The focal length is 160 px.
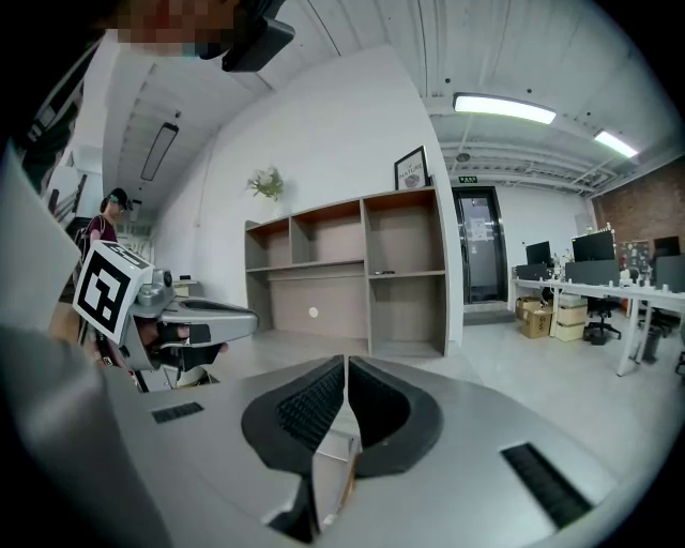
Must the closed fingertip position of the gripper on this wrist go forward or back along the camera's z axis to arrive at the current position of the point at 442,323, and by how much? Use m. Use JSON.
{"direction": "forward", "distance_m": 0.395}

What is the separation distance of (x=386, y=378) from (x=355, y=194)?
0.754 metres

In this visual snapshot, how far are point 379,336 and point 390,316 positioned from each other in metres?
0.098

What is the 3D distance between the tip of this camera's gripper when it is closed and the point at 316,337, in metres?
0.691

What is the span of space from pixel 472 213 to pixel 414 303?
11.611ft

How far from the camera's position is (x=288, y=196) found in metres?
0.836

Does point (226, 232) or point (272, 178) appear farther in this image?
point (226, 232)

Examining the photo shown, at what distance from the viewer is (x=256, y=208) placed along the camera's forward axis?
0.932 metres

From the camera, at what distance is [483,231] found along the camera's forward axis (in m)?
2.728

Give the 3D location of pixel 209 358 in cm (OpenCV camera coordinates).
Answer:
(-17.0, 10.3, 15.5)

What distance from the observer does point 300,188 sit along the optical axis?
807 mm

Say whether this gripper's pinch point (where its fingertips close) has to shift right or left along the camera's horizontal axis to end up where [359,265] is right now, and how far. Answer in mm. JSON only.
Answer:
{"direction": "right", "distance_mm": 66}

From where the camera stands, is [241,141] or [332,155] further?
[241,141]

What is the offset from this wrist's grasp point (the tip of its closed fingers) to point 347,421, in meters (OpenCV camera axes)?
(0.011, 0.229, 0.147)

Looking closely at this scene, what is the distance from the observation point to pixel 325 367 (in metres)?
0.091

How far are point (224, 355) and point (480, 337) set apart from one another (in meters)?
3.111

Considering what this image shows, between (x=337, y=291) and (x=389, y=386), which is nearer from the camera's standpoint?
(x=389, y=386)

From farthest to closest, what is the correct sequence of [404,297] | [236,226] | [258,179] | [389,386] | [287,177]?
[236,226] > [287,177] > [258,179] > [404,297] > [389,386]

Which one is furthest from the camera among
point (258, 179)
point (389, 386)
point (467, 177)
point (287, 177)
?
point (467, 177)

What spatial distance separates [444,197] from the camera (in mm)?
559

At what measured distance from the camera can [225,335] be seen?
0.138m

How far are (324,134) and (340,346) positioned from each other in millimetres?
1106

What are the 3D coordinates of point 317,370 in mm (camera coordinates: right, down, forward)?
(-16, 55, 85)

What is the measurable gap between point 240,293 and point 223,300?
0.257 m

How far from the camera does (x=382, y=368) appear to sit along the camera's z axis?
0.084 m

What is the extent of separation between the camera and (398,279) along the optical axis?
635 mm

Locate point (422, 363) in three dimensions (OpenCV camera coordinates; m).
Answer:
(0.240, 0.273, 0.444)
